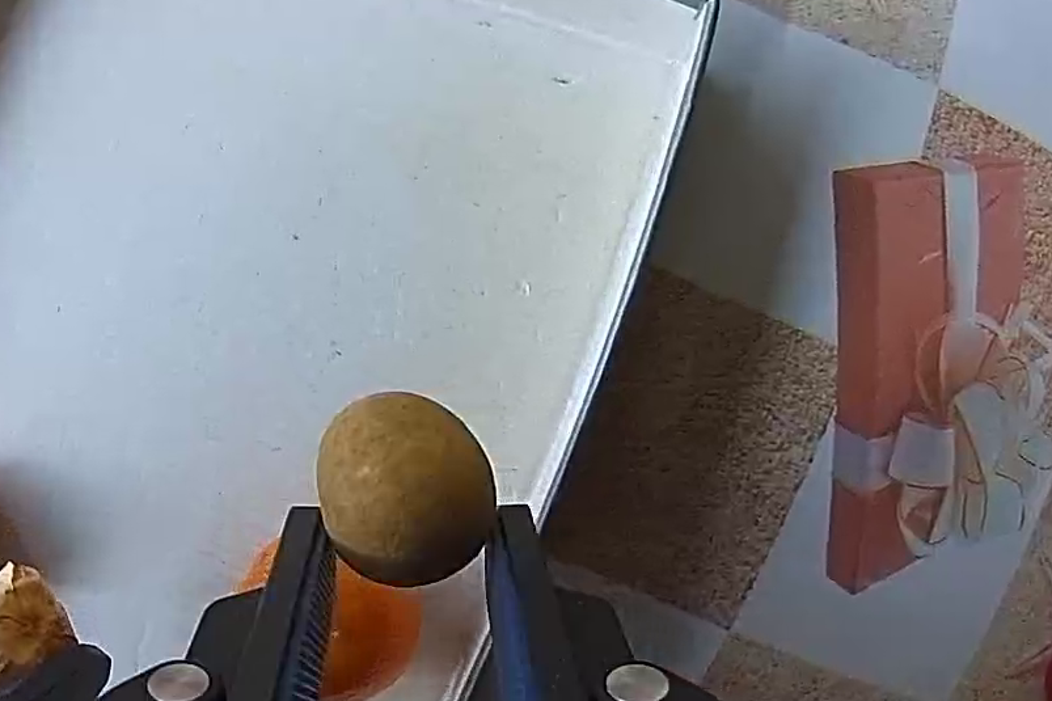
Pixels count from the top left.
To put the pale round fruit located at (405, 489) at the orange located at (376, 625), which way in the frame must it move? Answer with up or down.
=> down
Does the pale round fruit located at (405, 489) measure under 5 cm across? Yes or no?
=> yes
